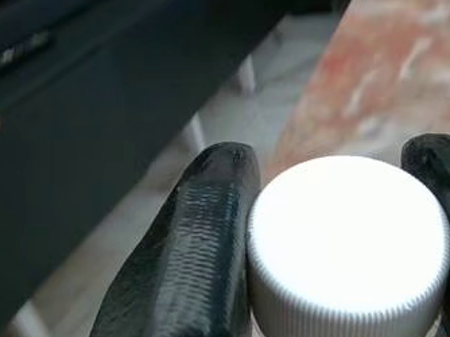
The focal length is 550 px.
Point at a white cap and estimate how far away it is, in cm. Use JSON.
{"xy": [349, 246], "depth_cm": 7.2}
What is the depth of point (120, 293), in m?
0.063
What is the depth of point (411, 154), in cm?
9.4
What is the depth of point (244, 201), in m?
0.077
